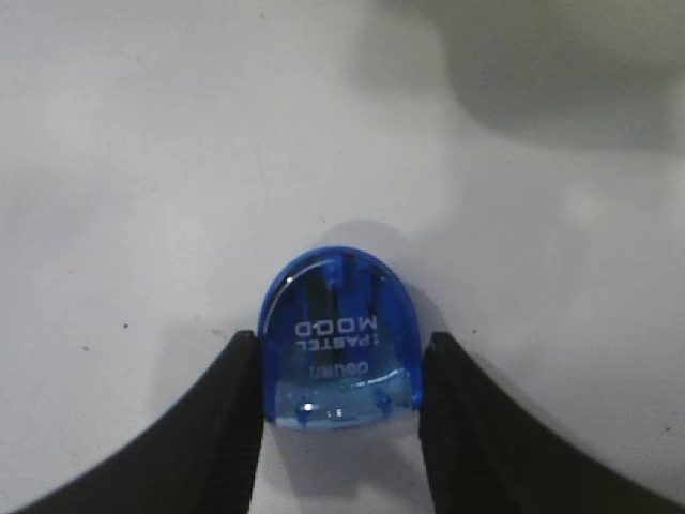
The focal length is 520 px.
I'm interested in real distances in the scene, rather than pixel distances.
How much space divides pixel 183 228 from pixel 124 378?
0.130 ft

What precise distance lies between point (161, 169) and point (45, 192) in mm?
30

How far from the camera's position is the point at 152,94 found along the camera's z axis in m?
0.14

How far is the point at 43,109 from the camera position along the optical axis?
5.50 inches

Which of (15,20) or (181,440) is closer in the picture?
(181,440)

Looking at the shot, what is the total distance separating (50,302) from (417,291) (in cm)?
9.3

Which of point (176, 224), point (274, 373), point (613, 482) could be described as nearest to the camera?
point (613, 482)

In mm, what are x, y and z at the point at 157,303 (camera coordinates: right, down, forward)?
(-47, 17, 133)

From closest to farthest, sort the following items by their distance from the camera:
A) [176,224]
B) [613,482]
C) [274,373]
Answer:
[613,482] → [274,373] → [176,224]

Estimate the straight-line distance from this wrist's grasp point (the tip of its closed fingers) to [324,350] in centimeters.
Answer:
0.7

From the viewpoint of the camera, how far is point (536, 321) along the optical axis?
13.1 centimetres

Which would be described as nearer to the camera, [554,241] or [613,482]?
[613,482]

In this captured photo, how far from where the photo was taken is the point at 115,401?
13.0 cm

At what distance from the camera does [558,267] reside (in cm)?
13.3

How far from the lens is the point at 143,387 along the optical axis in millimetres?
131

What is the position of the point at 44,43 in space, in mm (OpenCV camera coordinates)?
(-81, -52, 142)

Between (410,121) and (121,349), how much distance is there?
0.307 feet

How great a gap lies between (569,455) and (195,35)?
130 mm

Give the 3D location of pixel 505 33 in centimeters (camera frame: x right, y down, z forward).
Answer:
(4.3, -5.4, 14.1)

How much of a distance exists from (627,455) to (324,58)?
12.5cm

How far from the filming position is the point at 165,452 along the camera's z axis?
0.232 feet

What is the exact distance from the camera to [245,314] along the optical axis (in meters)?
0.13

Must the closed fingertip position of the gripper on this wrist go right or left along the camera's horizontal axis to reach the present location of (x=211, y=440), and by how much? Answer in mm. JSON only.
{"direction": "left", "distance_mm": 18}

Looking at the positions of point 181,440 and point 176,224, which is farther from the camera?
point 176,224

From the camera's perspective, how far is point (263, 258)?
0.13 metres

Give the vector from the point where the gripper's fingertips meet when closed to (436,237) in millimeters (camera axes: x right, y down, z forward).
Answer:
(25, -25, 13)

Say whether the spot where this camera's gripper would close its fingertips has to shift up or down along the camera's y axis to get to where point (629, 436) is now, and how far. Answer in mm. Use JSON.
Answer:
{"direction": "down", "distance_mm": 23}
